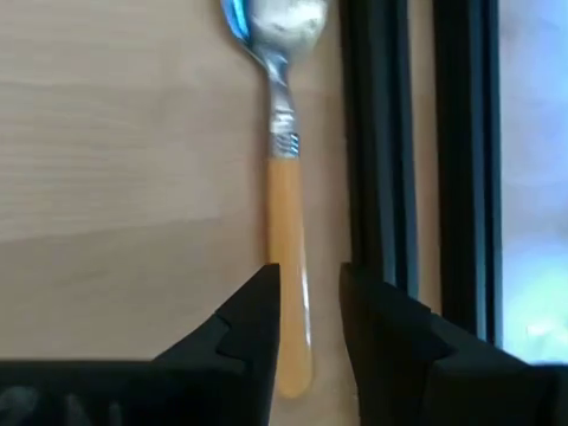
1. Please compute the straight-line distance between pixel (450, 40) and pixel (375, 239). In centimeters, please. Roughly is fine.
approx. 10 cm
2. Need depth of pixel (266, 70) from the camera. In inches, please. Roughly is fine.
approx. 6 in
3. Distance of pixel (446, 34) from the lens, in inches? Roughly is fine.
approx. 7 in
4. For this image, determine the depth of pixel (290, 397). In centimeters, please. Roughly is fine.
approx. 17 cm
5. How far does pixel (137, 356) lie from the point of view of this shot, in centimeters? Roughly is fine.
approx. 14 cm
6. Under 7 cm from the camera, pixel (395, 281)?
no
